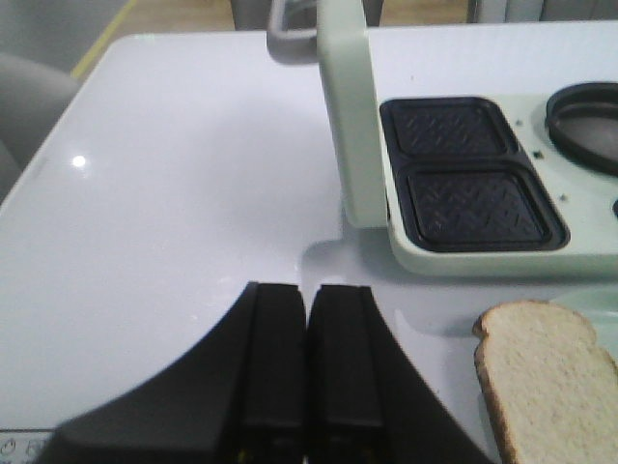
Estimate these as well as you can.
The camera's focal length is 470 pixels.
- point (231, 342) or point (141, 210) nearer to camera
- Point (231, 342)
- How far back from the lens is point (494, 324)? A rough figure will do.
- 0.37 m
- When you look at this picture and think about how far things are from the camera, which would you say is nearer, point (158, 382) or point (173, 314)?
- Point (158, 382)
- Find the depth of point (113, 151). A rough figure will do.
- 0.62 m
- depth of point (369, 255)
A rough figure will do.
- 0.48 m
